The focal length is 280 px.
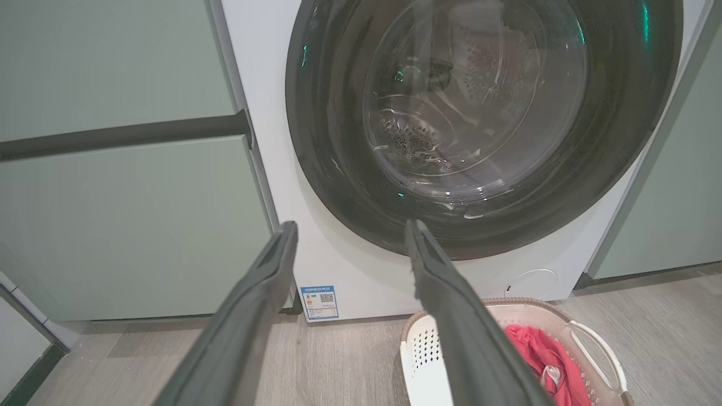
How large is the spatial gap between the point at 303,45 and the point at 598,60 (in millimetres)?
360

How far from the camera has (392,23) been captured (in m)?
0.340

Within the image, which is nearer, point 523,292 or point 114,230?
point 114,230

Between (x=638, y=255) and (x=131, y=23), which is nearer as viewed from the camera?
(x=131, y=23)

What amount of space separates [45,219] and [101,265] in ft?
0.412

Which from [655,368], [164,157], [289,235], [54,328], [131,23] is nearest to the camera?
[289,235]

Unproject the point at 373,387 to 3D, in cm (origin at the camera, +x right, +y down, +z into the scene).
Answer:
(2.9, 37.8, 53.9)

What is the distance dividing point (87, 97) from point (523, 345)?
0.787m

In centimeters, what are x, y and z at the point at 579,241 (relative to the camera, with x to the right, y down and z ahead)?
(42.7, 8.9, 52.6)

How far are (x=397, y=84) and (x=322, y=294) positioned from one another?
0.435 m

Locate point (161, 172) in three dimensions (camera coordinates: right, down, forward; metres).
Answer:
(-0.302, -0.035, 0.420)

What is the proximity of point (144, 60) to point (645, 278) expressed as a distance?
1.155m

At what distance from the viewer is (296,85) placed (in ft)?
1.093

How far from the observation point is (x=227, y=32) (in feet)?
1.097

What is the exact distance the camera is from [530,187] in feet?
1.407

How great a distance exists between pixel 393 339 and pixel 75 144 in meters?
0.679

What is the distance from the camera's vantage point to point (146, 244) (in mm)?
499

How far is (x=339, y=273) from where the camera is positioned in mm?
554

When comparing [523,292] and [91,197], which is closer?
[91,197]

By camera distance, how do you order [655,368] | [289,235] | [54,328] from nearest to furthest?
[289,235], [655,368], [54,328]

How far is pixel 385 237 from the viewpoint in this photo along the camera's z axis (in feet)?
1.496

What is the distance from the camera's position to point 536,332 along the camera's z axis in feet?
1.629

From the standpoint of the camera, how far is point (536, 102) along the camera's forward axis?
40.0 cm
